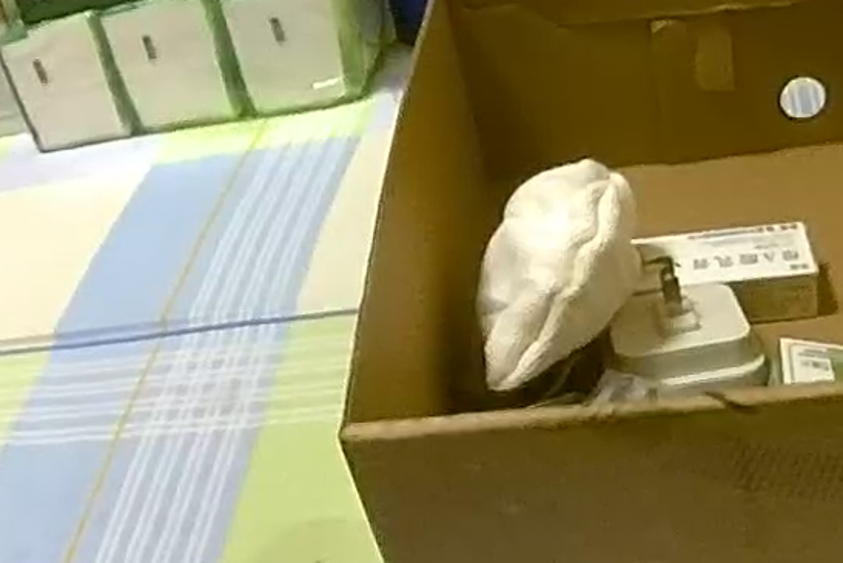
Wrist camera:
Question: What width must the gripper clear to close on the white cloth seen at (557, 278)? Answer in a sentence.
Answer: I'd estimate 2.4 inches.

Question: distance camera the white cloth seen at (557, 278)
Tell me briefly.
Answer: About 16.4 inches.

